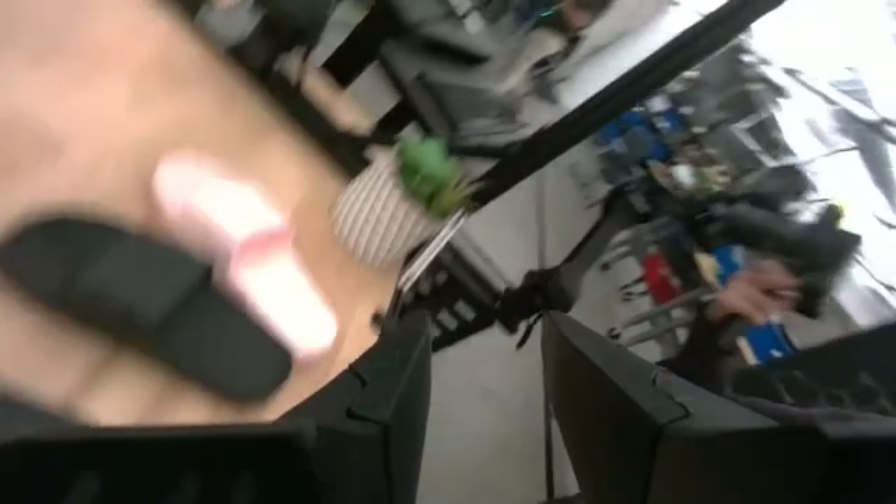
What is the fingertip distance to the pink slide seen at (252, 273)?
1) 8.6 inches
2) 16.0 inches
2
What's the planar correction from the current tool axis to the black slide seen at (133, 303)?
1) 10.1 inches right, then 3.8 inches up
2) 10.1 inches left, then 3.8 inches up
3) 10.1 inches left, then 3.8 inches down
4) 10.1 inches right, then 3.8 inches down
3
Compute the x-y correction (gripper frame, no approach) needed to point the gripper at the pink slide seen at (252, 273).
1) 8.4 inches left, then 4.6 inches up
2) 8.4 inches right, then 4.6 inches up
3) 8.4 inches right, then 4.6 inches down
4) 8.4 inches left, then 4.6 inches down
4
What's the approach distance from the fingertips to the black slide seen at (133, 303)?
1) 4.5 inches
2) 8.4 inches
2
